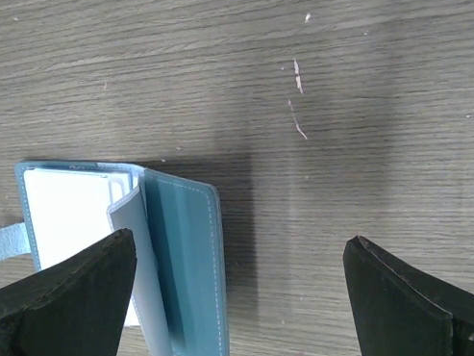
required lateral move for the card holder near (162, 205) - left
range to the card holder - 19.5 cm
